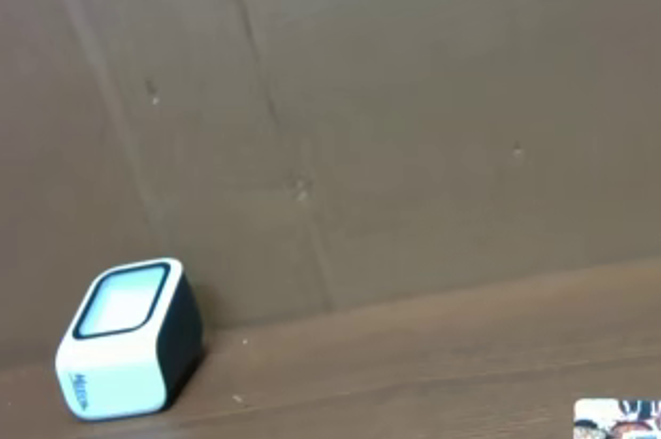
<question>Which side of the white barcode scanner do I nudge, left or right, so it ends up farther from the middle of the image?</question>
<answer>right</answer>
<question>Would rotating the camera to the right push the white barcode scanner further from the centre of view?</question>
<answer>yes</answer>
